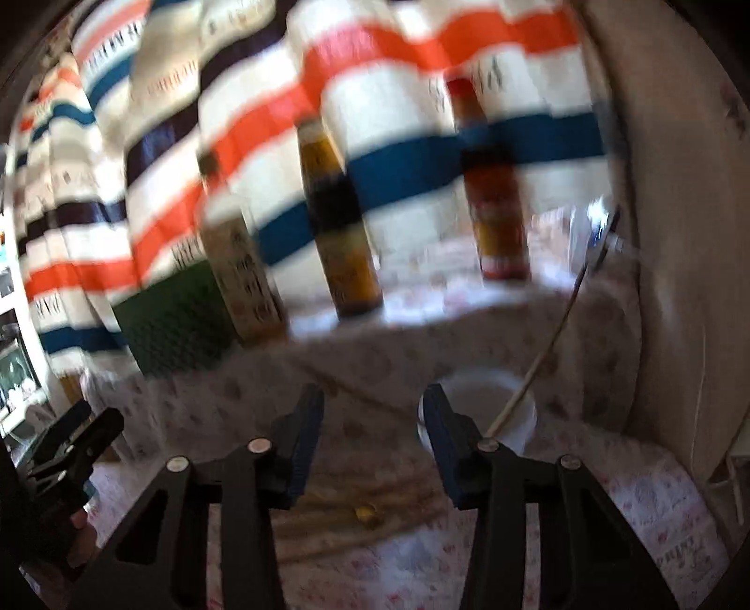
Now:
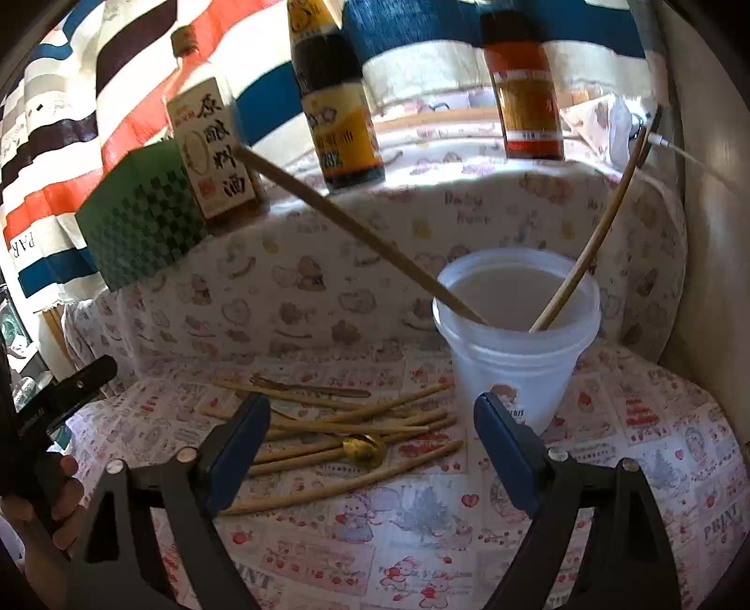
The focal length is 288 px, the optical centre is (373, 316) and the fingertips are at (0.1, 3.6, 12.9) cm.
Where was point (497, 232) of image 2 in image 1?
[471, 350]
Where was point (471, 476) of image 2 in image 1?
[450, 532]
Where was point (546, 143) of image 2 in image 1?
[513, 268]
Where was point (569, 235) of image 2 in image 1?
[530, 342]
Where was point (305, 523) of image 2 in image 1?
[328, 568]
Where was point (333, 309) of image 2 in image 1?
[345, 412]
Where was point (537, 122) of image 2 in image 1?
[506, 249]
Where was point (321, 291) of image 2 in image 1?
[335, 397]
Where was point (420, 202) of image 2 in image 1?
[410, 335]
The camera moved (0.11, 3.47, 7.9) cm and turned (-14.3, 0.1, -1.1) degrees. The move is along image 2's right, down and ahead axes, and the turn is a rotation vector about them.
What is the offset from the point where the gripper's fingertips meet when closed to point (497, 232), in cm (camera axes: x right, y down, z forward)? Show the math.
Same point in image 1: (471, 350)
Lens distortion: too large to triangulate
Depth by eye ≈ 21.1 cm
Right of the camera ≈ 10.1 cm
Down from the camera ≈ -6.8 cm
From the fingertips = (right, down, depth) − fingertips = (10.1, -6.8, 21.1) − (0.1, 3.6, 12.9) = (10.0, -10.4, 8.2) cm
Is that point where the fingertips would close? no
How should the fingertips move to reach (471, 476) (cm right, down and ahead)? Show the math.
Same point in image 1: (450, 532)
Lens distortion: too large to triangulate
Depth by eye ≈ 15.5 cm
Right of the camera ≈ 6.3 cm
Down from the camera ≈ 10.2 cm
From the fingertips = (right, down, depth) − fingertips = (6.3, 10.2, 15.5) − (0.1, 3.6, 12.9) = (6.2, 6.6, 2.6) cm
Is that point where the fingertips would close? no
